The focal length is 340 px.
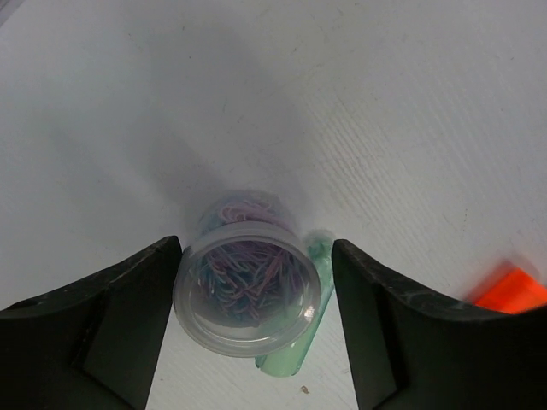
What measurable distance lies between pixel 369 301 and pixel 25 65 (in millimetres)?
179

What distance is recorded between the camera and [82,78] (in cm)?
15.5

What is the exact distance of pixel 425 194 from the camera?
0.17m

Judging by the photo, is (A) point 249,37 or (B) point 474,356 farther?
(A) point 249,37

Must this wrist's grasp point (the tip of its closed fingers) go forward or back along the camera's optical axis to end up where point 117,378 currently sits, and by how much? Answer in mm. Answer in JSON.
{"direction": "back", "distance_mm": 58}

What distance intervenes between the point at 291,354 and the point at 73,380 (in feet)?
0.48

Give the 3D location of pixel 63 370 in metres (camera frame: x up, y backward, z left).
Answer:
(-0.033, -0.068, 0.042)

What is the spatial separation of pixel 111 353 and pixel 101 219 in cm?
10.5

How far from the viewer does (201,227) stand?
0.581 feet

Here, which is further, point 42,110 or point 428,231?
point 428,231

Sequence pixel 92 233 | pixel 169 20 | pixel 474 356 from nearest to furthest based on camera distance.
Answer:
pixel 474 356 → pixel 169 20 → pixel 92 233

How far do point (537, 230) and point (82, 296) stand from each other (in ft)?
0.71

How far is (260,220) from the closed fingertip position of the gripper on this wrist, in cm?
2.1

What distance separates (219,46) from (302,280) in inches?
4.39

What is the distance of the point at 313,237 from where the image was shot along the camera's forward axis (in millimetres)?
180

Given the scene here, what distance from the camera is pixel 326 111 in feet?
0.53

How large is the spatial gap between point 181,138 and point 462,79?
0.451 ft

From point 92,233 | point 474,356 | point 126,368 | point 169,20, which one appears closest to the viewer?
point 474,356

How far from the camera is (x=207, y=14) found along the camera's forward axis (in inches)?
5.83

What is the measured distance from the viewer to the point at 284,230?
16.6cm

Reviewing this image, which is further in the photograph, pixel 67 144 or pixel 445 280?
pixel 445 280

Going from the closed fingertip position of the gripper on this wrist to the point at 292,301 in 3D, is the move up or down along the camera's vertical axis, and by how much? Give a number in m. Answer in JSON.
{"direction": "down", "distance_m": 0.024}

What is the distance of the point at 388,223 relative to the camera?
0.18 meters

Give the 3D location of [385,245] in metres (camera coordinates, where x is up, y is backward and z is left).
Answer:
(-0.020, -0.182, -0.064)

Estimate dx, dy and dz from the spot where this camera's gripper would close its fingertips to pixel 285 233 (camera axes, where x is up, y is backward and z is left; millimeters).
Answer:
(5, -9, -14)

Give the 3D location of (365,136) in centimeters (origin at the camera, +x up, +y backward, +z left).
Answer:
(3.5, -16.5, -4.8)

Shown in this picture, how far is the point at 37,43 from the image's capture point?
0.495 feet
